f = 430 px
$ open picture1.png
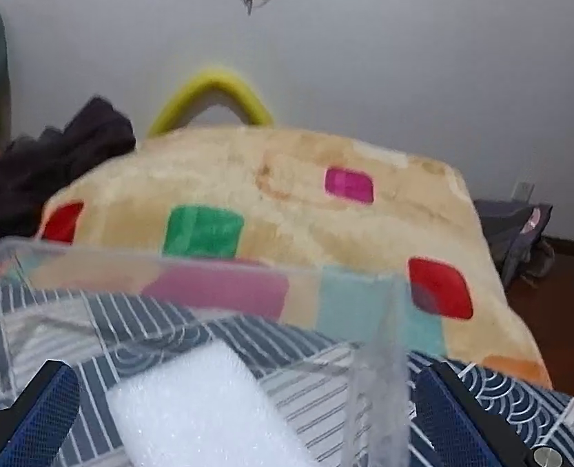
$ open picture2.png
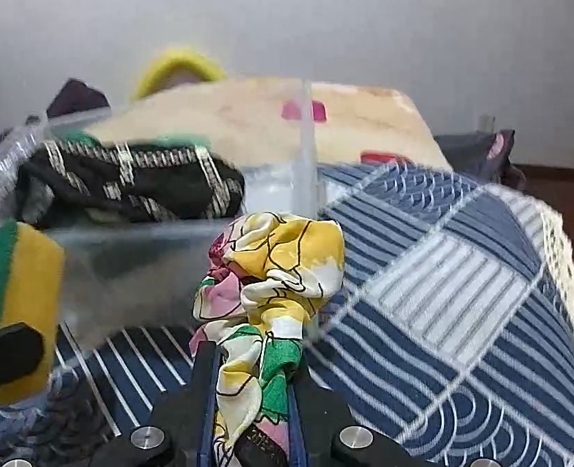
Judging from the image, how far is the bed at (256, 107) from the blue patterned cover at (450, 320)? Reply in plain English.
Close to 2.2ft.
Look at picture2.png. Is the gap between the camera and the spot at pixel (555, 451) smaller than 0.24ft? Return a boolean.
False
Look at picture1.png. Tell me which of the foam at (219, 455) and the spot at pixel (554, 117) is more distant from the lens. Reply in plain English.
The spot at pixel (554, 117) sits farther back.
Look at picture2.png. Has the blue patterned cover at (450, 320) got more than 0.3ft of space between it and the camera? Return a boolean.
True
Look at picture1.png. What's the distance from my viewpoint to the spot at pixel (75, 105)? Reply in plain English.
Its depth is about 5.0ft.
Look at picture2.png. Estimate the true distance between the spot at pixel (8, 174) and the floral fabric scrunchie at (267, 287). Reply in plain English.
~0.7ft
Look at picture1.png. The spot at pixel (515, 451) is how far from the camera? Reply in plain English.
Around 0.2ft.
